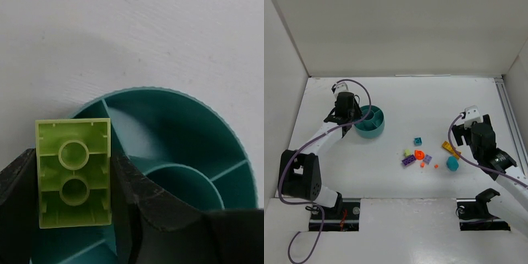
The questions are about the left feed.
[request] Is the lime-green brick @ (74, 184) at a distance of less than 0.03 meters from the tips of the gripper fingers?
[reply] yes
